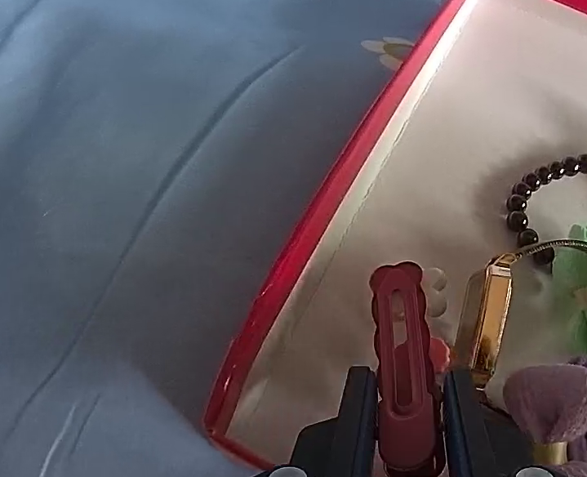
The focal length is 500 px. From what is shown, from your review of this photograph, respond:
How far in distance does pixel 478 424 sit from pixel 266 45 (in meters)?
0.206

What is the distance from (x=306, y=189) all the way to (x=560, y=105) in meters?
0.132

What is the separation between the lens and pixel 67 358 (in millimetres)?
141

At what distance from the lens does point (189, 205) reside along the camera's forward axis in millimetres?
168

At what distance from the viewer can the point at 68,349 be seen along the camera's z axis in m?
0.143

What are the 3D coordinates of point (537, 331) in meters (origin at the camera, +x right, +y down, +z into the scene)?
(0.076, 0.029, 0.143)

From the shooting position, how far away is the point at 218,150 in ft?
0.592

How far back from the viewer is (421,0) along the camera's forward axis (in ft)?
0.919

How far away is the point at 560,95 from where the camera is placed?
21.1 cm

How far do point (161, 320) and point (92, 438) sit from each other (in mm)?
41

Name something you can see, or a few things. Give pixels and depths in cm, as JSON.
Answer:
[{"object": "red box", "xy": [342, 177], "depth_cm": 15.1}, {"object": "dark pink hair clip", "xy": [403, 357], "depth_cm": 12.0}]

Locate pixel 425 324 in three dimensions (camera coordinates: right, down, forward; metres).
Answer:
(0.034, 0.022, 0.126)

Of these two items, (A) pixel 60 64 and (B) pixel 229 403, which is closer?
(B) pixel 229 403

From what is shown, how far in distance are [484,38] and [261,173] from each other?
0.481 ft

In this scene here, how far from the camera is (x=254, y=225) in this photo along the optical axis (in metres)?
0.164

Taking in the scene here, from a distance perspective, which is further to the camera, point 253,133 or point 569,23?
point 569,23

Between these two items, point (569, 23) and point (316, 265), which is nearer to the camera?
point (316, 265)

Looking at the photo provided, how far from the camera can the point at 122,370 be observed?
0.454 feet
